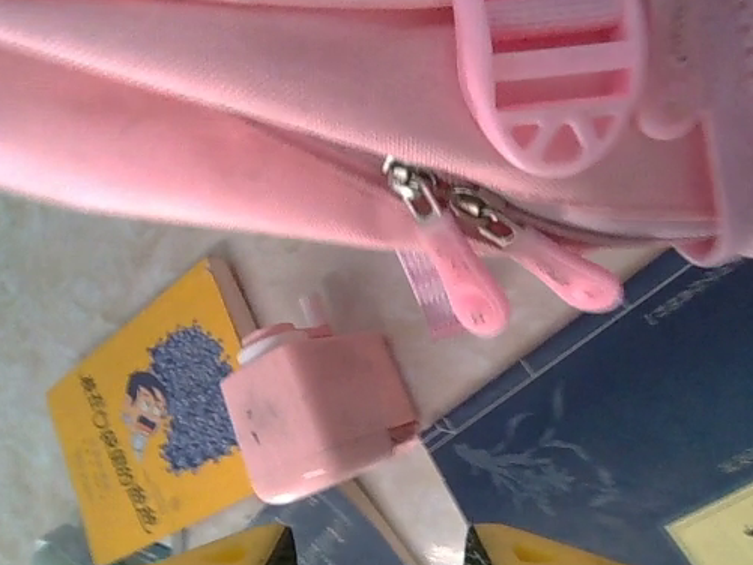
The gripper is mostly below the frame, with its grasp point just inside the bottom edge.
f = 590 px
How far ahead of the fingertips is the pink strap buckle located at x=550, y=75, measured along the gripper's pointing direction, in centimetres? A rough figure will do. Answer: 4
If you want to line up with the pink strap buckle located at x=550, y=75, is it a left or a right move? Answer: right
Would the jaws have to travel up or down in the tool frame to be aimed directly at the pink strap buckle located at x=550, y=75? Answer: up
